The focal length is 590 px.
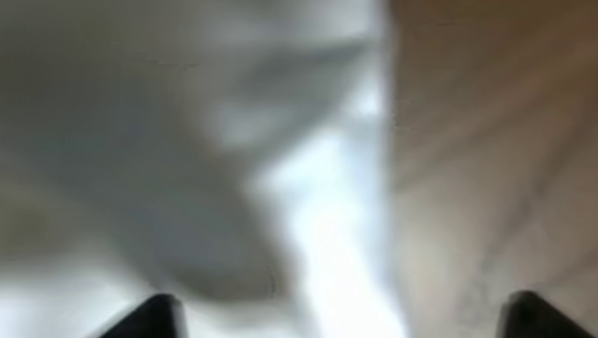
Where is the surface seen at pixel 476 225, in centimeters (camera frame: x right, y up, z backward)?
(6.0, -1.9, -19.8)

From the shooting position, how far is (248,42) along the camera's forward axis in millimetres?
166

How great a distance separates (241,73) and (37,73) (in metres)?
0.05

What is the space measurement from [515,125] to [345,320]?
0.280 ft

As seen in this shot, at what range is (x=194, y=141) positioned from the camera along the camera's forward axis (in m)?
0.17

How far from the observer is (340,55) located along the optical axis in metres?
0.17

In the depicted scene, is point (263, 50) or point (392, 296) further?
point (392, 296)

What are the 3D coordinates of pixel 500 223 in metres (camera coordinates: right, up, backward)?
(0.069, -0.019, -0.200)

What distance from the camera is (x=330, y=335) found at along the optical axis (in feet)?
0.66

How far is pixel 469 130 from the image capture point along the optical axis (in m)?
0.19

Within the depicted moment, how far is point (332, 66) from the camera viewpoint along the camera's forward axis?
0.566 feet

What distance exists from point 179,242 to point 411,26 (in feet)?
0.31

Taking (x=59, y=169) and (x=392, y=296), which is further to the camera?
(x=392, y=296)

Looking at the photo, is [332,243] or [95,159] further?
[332,243]

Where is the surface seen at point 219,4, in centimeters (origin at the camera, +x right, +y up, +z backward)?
(-2.2, 4.5, -16.2)

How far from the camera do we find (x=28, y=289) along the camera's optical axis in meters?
0.18

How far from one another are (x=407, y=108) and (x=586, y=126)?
0.214 ft

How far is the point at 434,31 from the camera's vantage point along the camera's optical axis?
174mm

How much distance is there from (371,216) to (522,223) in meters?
0.06

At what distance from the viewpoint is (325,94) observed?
175 millimetres
